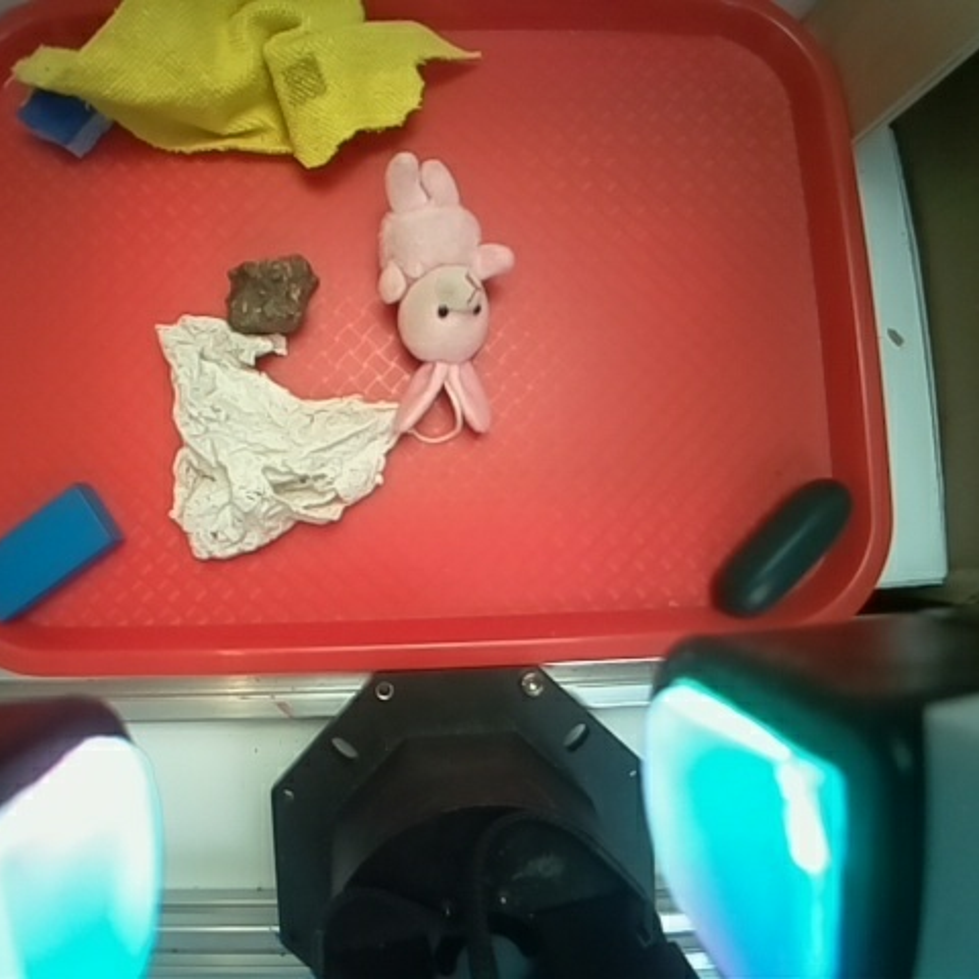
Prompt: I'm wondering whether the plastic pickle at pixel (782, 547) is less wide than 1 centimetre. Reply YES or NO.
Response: NO

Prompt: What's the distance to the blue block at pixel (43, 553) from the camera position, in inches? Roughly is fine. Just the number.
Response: 11

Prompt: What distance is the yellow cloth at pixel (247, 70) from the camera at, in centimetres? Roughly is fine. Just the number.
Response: 27

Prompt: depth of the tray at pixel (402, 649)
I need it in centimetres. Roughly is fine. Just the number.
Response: 28

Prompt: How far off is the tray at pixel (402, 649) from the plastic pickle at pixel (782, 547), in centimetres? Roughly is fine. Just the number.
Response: 17

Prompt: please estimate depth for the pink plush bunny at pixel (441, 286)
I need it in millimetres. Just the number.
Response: 263

